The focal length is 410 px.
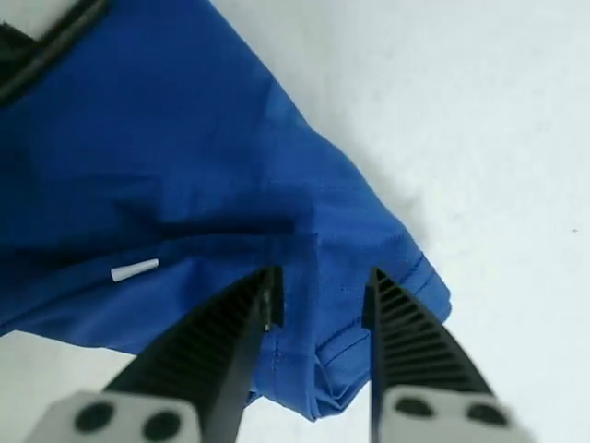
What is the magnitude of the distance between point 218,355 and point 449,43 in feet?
0.46

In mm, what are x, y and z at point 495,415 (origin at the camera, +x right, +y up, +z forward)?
(33, -34, 73)

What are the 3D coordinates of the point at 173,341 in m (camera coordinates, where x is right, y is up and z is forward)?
(-0.029, -0.027, 0.094)

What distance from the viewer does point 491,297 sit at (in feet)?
0.64

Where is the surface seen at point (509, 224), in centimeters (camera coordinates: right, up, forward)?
(9.1, -0.1, 18.5)

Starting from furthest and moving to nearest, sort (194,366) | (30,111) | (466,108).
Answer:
(466,108) → (30,111) → (194,366)

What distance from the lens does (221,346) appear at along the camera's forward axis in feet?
0.31

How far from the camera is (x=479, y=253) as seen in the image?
189mm

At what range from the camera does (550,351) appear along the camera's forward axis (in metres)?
0.21

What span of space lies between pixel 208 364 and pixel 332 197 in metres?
0.08

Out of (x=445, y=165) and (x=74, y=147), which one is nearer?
(x=74, y=147)

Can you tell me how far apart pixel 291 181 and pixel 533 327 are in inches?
5.59

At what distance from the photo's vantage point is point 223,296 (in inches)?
4.40

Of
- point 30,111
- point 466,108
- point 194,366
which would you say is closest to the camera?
point 194,366

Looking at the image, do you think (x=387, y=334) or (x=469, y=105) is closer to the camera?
(x=387, y=334)

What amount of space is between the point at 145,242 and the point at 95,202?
0.89 inches

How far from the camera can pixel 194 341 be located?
9.5 centimetres

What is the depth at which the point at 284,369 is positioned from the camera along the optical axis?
0.17 m

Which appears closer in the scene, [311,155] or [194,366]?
[194,366]

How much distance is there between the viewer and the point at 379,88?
0.16 m

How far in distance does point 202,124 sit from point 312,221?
2.10 inches

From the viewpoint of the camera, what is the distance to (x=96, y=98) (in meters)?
0.14

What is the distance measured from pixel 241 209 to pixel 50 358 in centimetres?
12.6
